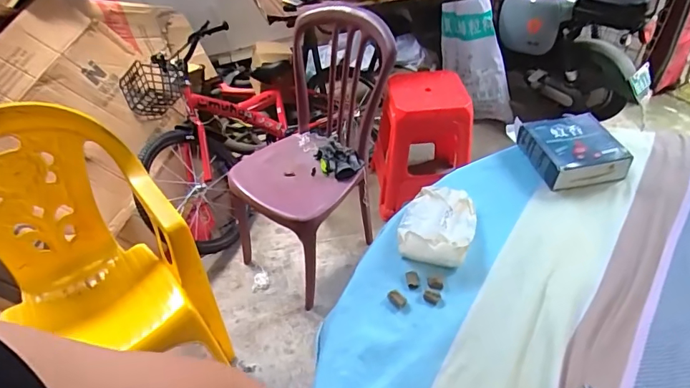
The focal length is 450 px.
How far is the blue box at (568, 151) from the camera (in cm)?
82.9
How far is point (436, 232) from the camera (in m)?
0.699
